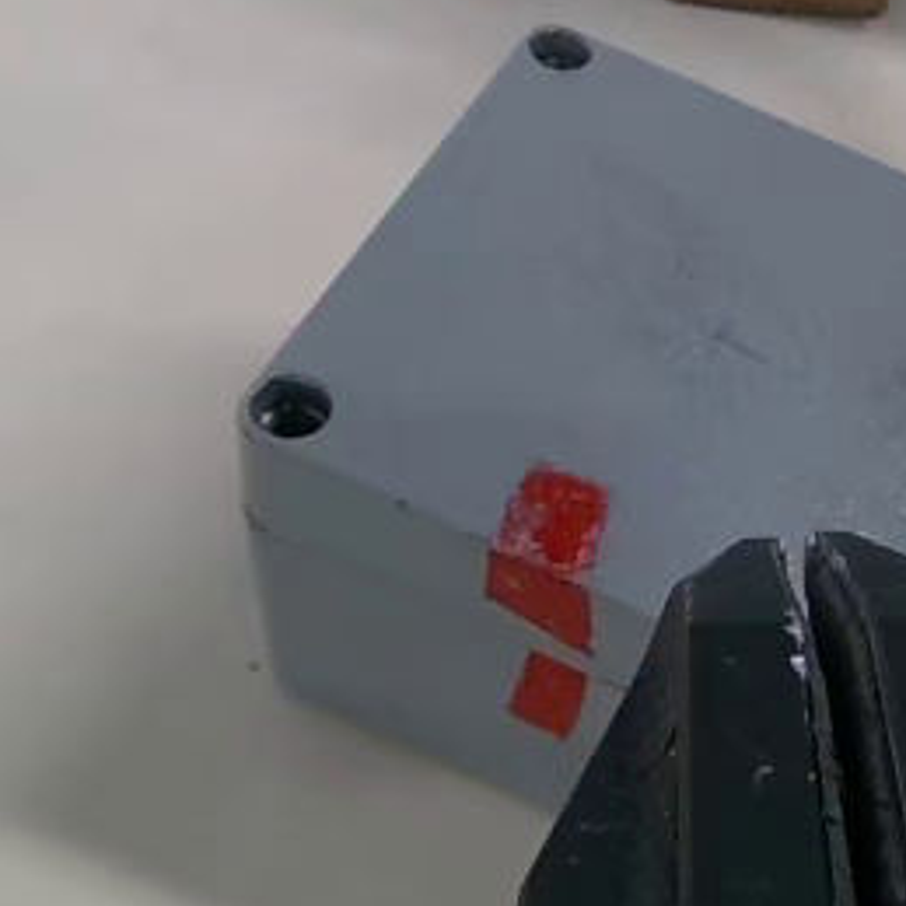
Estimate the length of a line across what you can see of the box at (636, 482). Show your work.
True span ≈ 8.7 cm
Edges: (505, 786), (790, 128)
Span in pixels = √((790 − 505)² + (786 − 128)²) = 717 px
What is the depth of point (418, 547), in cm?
13.6
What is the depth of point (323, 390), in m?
0.14
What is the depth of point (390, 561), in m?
0.14
